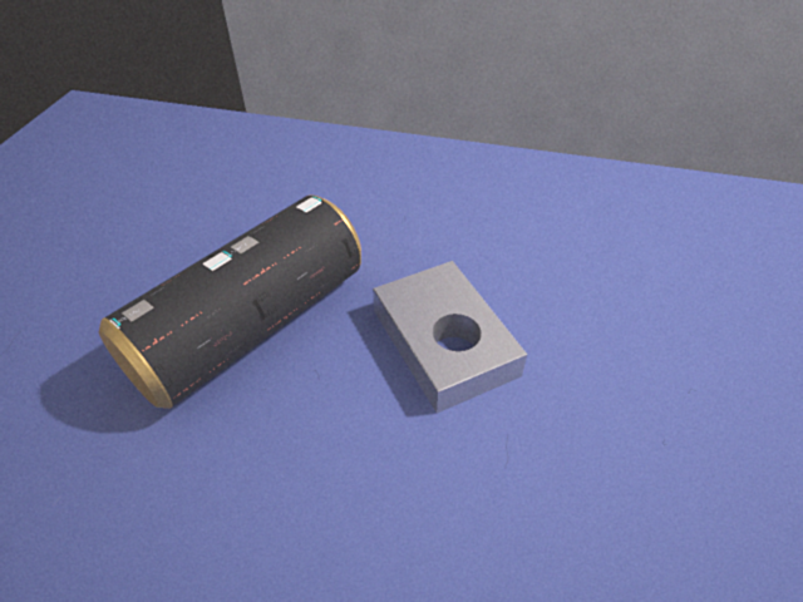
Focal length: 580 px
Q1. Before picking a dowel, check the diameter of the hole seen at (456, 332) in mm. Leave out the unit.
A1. 25

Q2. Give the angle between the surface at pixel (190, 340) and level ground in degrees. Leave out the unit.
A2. 53

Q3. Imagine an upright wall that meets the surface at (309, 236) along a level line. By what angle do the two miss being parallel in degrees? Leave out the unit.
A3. 60

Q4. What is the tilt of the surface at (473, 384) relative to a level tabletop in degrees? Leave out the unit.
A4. 89

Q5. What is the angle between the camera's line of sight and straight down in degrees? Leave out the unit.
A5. 43

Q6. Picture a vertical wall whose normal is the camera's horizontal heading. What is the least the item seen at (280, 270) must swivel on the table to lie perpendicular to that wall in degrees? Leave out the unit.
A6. 43

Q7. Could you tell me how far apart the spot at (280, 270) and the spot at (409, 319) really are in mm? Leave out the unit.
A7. 71

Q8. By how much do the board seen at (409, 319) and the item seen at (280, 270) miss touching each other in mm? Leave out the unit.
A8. 18

